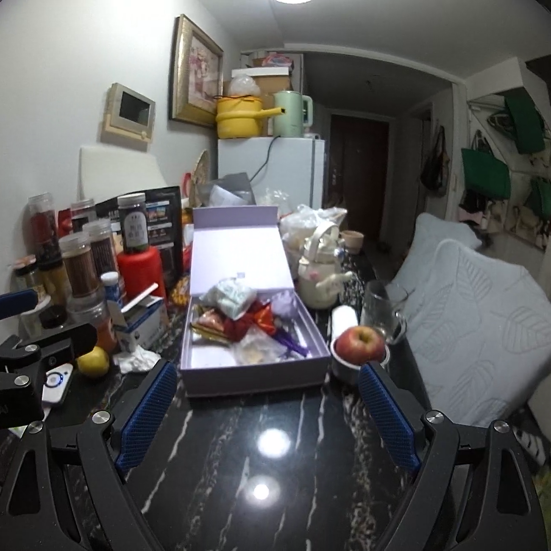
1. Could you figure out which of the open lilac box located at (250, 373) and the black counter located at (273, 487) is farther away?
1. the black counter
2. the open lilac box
2
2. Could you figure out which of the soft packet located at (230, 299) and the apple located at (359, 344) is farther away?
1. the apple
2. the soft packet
2
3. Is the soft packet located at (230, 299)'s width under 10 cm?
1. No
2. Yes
2
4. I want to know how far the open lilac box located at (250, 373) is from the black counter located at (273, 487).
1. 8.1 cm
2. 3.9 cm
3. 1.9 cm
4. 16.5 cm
4
